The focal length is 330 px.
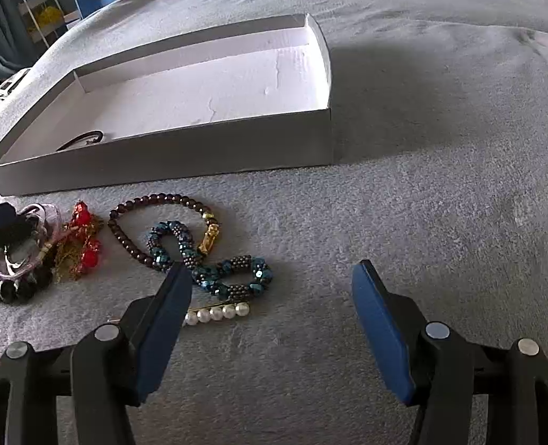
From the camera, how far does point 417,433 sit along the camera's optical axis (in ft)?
0.158

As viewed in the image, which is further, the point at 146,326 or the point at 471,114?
the point at 471,114

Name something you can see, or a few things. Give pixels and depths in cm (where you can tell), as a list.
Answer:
- bed [484, 186]: 15.1 cm
- black bead bracelet [8, 288]

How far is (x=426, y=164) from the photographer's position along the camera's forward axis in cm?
16.8

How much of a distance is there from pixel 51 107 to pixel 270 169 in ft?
0.915

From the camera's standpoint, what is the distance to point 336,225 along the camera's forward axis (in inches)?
6.05

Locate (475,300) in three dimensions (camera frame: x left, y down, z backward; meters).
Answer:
(-0.084, 0.035, -0.115)

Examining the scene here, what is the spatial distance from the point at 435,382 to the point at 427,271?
79 mm

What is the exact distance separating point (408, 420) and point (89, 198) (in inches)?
8.70

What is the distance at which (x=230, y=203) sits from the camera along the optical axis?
0.175 meters

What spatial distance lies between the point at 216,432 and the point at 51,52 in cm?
76.2

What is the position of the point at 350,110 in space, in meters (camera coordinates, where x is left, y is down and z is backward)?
(-0.054, -0.077, -0.214)

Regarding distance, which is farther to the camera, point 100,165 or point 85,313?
point 100,165

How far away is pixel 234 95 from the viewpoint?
0.248 m

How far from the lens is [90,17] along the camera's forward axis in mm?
599

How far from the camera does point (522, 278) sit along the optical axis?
0.115 metres

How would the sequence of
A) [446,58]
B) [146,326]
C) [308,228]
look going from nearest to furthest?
[146,326] < [308,228] < [446,58]

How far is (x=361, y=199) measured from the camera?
0.529ft
